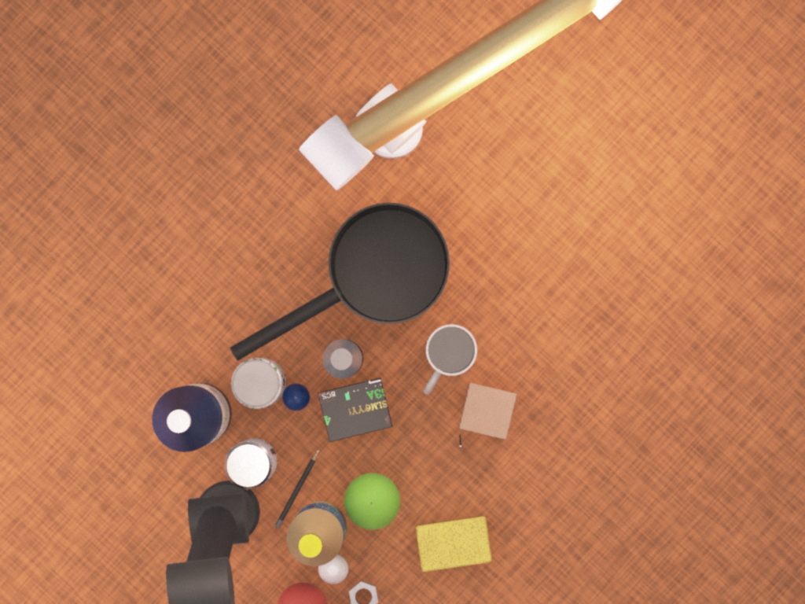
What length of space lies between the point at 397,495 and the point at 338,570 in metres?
0.137

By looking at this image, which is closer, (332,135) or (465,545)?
(332,135)

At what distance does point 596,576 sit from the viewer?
3.328 m

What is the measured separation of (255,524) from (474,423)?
0.343 metres

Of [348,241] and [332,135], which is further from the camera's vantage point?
[348,241]

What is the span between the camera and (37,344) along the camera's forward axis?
334.0 cm

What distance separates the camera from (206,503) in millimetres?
3146

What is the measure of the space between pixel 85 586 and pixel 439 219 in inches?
28.87

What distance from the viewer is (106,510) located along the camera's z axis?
3335 mm

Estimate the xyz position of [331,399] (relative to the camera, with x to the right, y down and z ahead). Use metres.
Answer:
(-0.102, 0.139, 3.308)

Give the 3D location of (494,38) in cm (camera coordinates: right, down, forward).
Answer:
(12.2, -34.7, 306.2)

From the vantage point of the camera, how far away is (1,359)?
131.51 inches

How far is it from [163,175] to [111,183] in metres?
0.076

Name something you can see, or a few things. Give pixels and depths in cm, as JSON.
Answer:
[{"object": "bottle", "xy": [317, 533], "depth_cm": 306.9}, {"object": "pot", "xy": [374, 271], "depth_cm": 333.4}]

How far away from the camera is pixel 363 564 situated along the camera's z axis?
3.331m

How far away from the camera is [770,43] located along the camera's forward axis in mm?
3338

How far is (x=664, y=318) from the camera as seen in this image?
3333mm
